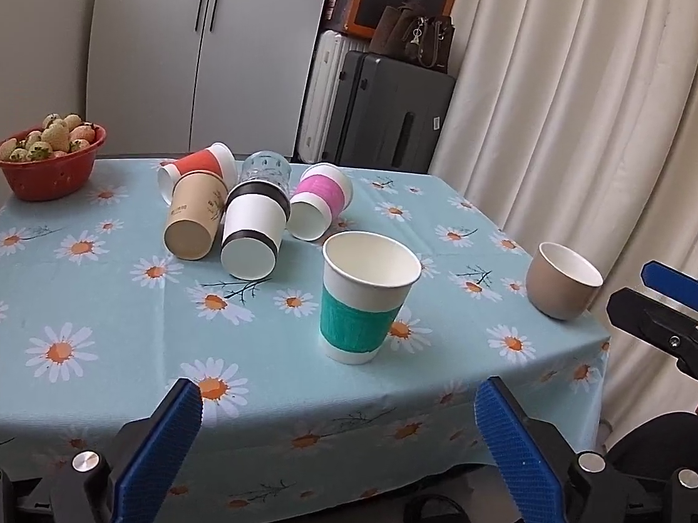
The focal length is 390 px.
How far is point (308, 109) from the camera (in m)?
1.65
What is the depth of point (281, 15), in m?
1.36
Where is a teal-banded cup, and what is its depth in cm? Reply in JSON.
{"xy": [351, 311], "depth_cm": 27.8}
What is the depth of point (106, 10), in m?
1.07
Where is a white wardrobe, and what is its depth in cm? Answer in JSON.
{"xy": [177, 18], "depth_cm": 121.7}
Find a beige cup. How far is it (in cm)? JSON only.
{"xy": [563, 281], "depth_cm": 40.0}
